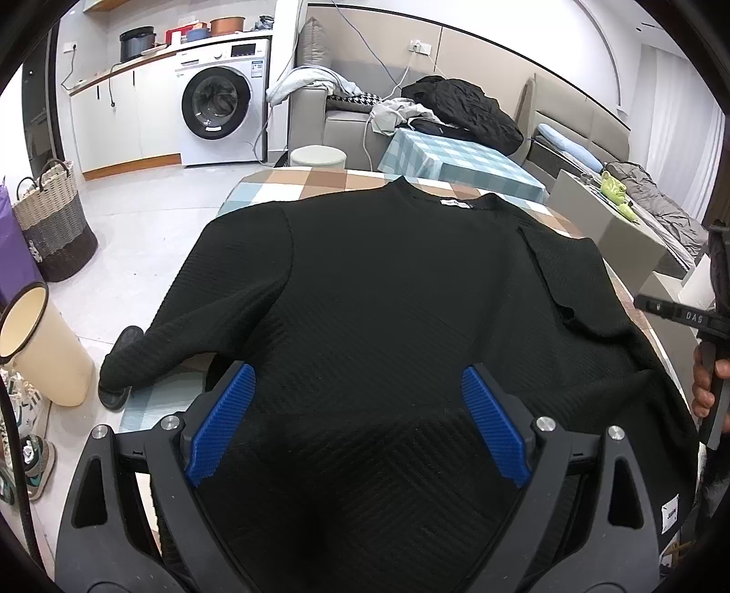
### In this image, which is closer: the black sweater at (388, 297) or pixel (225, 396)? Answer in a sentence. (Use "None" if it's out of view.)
Of the black sweater at (388, 297) and pixel (225, 396), nearest the camera position is pixel (225, 396).

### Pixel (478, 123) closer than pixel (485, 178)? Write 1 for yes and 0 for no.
0

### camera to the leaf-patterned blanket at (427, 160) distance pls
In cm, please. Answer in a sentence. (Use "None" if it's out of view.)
None

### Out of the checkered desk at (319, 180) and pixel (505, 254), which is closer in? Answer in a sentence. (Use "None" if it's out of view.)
Measured from the camera, the closer of the checkered desk at (319, 180) and pixel (505, 254) is pixel (505, 254).

